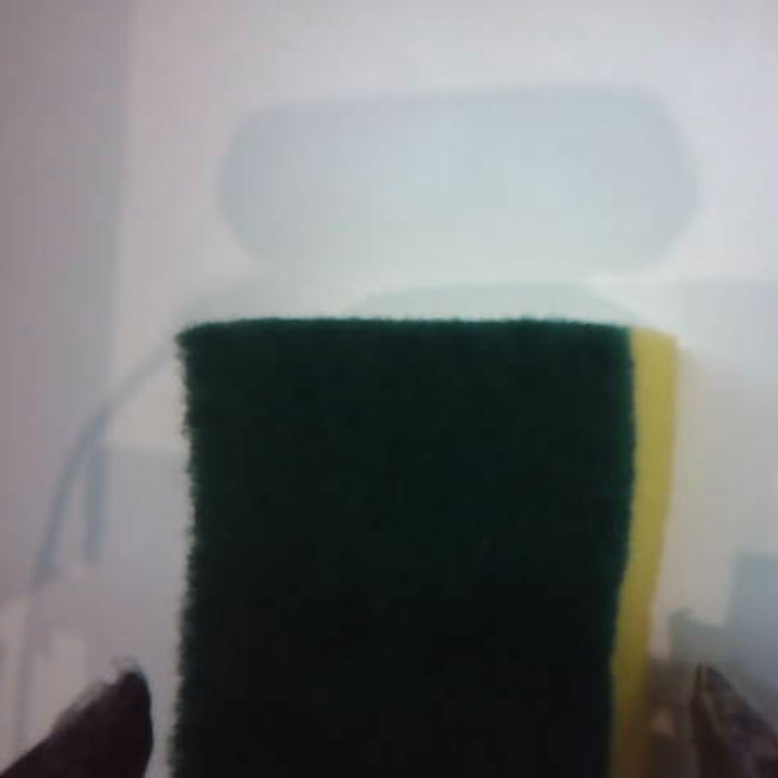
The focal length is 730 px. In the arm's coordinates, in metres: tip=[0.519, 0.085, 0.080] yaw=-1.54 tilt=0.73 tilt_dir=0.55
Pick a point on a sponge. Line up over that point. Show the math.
Sponge: pixel (430, 498)
Going straight down, the gripper lands at: (446, 660)
Error right in the image ≈ -0.001 m
Error up in the image ≈ 0.022 m
Image right, in the arm's axes = (cos(yaw), sin(yaw)) = (cos(-1.54), sin(-1.54)) = (0.031, -1.000)
Image up, in the arm's axes = (-sin(yaw), cos(yaw)) = (1.000, 0.031)
Move = error right × image right + error up × image up = -0.001 × (0.031, -1.000) + 0.022 × (1.000, 0.031) = (0.022, 0.002) m
Target = tip + move = (0.519, 0.085) + (0.022, 0.002) = (0.541, 0.087) m
Distance to move = √(0.022² + 0.002²) = 0.022 m
Lined up before the move (within 0.02 m)? 0.022 ≥ 0.02, so no
